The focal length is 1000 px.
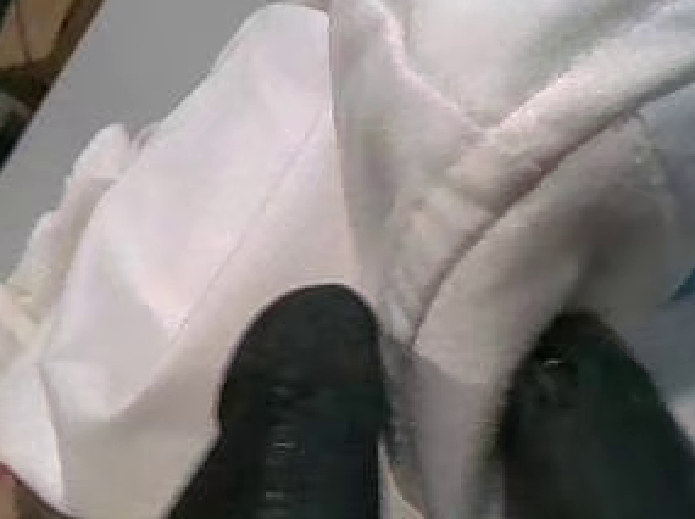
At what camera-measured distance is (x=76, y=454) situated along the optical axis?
193 mm

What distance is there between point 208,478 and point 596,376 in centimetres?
2.9

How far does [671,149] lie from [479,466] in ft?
0.098

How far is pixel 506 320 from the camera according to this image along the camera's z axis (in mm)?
78

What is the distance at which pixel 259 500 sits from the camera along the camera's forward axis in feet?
0.210

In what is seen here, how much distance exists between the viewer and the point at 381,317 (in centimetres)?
8.4

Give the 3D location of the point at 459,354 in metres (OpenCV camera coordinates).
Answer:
(0.009, 0.008, 0.079)

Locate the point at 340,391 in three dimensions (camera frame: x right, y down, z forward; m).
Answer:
(-0.001, 0.010, 0.072)

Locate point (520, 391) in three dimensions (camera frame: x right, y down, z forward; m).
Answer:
(0.013, 0.010, 0.077)

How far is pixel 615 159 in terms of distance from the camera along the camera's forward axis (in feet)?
0.239

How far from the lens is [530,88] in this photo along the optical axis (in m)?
0.076

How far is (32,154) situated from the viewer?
54.3 centimetres

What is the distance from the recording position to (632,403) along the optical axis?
0.070 m

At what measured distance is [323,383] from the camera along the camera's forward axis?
0.073 m

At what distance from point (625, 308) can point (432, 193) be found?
0.77 inches
